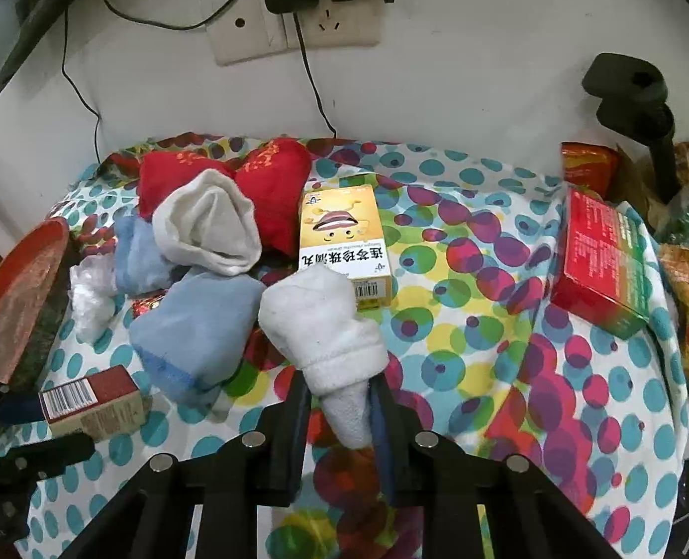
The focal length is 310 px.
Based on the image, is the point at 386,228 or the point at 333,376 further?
the point at 386,228

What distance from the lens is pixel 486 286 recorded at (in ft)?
0.600

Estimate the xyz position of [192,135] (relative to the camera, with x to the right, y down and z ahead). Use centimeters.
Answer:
(-19.4, -19.0, 33.0)

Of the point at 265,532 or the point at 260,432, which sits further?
the point at 265,532

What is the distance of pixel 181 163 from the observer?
19.3 centimetres

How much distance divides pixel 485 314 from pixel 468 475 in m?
0.127

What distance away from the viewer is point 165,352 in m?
0.127

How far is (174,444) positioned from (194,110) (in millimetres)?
356

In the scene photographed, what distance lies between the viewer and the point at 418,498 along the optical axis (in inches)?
2.42

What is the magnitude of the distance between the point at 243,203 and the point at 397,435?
0.459 ft

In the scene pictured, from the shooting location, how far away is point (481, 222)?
0.704ft

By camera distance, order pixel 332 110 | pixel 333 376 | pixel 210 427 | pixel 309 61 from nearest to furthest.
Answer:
1. pixel 333 376
2. pixel 210 427
3. pixel 309 61
4. pixel 332 110

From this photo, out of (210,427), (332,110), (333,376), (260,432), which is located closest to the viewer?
(260,432)

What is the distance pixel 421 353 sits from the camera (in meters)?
0.161

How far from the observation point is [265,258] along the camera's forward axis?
0.711 feet

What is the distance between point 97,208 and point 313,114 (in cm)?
31.0

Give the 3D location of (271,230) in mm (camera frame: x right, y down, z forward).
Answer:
(-46, -31, 188)

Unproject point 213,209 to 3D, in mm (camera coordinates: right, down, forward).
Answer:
(-67, -37, 146)

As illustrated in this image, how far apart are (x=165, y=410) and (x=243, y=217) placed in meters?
0.127

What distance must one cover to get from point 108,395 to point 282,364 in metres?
0.103

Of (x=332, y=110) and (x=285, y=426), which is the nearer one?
(x=285, y=426)

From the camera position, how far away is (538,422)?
12.6 cm

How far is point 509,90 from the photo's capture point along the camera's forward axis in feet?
0.695
